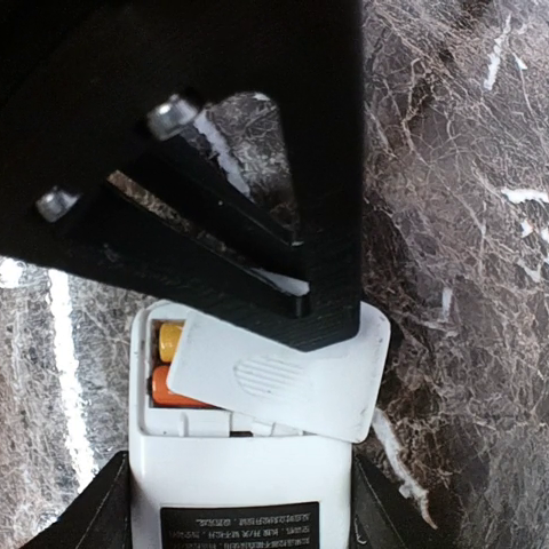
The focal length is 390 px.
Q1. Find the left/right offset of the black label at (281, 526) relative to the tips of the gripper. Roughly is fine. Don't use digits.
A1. Right: one centimetre.

